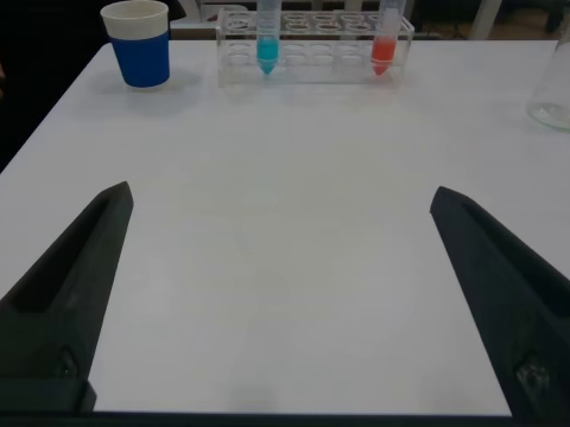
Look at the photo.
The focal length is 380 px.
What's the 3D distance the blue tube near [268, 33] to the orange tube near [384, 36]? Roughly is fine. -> 14 centimeters.
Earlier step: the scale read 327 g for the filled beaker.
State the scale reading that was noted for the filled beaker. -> The scale read 327 g for the filled beaker.
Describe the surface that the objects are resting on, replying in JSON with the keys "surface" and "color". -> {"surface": "table", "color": "white"}
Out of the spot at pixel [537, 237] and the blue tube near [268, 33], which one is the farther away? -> The blue tube near [268, 33].
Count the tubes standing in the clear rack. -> There are two tubes in the rack.
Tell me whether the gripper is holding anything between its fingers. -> No, it's empty.
